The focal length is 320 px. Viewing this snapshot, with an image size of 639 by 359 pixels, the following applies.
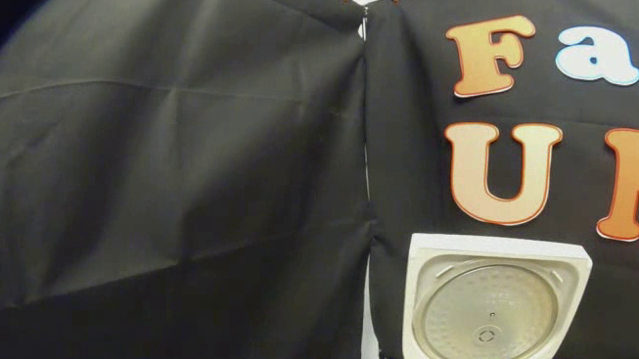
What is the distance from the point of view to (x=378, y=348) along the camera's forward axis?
43.33 inches

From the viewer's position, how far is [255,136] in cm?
76.1

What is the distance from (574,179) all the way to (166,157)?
931 mm

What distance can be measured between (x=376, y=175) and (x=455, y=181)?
30.2cm

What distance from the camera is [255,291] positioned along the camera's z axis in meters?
0.724

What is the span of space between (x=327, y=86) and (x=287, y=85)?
7.23 inches

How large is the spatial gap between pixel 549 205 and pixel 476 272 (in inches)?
20.47

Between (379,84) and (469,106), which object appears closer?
(469,106)

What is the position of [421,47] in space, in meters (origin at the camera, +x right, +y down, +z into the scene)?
(0.324, -0.567, 1.017)

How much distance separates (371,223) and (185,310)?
0.730 metres

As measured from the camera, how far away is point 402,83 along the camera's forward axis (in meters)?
1.066

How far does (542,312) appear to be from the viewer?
28.2 centimetres

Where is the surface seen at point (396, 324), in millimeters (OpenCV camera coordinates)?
(267, 600, 1004)

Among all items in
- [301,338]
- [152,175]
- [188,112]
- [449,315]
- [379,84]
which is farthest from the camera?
[379,84]

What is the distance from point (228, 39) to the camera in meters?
0.716

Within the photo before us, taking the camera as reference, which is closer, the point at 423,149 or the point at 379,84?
the point at 423,149

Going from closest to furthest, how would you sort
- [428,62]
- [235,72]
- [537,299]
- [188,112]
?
[537,299], [188,112], [235,72], [428,62]

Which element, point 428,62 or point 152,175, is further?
point 428,62

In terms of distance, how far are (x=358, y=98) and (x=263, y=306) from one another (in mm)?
854

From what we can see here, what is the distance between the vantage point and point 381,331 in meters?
1.044

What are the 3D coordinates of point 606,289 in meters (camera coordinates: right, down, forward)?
(0.696, 0.274, 0.480)

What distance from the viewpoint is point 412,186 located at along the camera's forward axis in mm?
1003

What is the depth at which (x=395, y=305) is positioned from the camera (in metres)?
1.011
